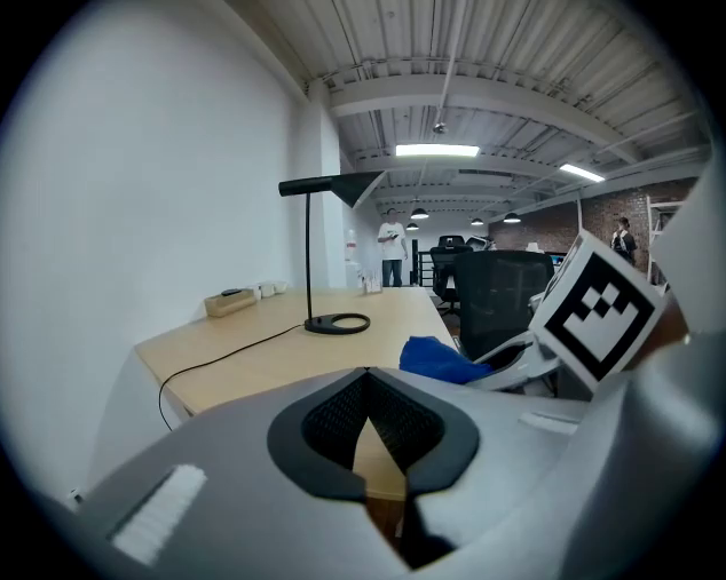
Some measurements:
<question>Tell me how far it is between the surface at (355, 335) and the surface at (369, 160). Measure in m.</question>
<answer>3.77 m</answer>
<question>How far does the camera sit from the surface at (355, 335) in m?</question>
<answer>0.48 m</answer>
<question>Please tell me the depth of the surface at (389, 130) as seen from the camera. Measure in m.</question>
<answer>2.15 m</answer>
<question>Quick one: depth of the surface at (352, 141) in m?</question>
<answer>2.41 m</answer>
<question>What distance separates the surface at (225, 193) from the camera in m?</question>
<answer>0.72 m</answer>
<question>Is the surface at (369, 160) at less than 4.6 m from the camera?</question>
<answer>Yes</answer>
